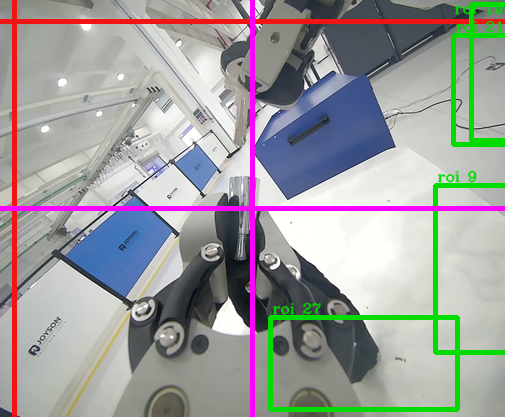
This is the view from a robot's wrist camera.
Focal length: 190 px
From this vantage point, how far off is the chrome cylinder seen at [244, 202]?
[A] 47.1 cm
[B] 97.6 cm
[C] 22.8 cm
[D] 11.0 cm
[D] 11.0 cm
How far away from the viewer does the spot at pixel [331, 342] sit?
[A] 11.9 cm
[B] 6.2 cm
[B] 6.2 cm
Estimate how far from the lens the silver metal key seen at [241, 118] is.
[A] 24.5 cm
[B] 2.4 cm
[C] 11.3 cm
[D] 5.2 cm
[C] 11.3 cm
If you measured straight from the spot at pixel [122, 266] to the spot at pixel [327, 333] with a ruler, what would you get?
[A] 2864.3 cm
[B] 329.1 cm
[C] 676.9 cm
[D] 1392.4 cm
[B] 329.1 cm
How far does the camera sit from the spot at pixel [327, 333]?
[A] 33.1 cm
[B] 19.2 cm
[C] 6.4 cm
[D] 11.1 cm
[C] 6.4 cm
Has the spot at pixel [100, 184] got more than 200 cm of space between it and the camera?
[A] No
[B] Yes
[B] Yes
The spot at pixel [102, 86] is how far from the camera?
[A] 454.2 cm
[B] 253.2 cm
[A] 454.2 cm
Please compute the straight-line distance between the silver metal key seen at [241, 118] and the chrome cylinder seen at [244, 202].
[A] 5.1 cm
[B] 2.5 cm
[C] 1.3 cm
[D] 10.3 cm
[A] 5.1 cm
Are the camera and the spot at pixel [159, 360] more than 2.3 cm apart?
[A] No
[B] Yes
[B] Yes
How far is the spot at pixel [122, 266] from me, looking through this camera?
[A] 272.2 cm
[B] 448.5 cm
[A] 272.2 cm
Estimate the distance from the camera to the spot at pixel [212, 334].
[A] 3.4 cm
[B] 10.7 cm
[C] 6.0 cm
[C] 6.0 cm
